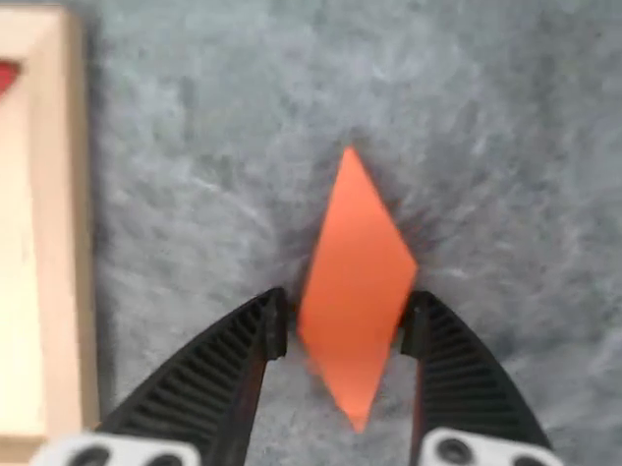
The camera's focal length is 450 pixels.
Euclidean distance the orange parallelogram at (x=356, y=282) to the spot at (x=189, y=131): 2 in
Distance (the spot at (x=74, y=361), the spot at (x=447, y=35)): 5 in
the orange parallelogram at (x=356, y=282) depth estimate: 4 in
the spot at (x=86, y=288) depth value: 5 in
lens-to-spot at (x=424, y=34) distance: 4 in
line length the spot at (x=497, y=293) to the spot at (x=424, y=34): 3 in
the spot at (x=497, y=293) distance from lens: 5 in
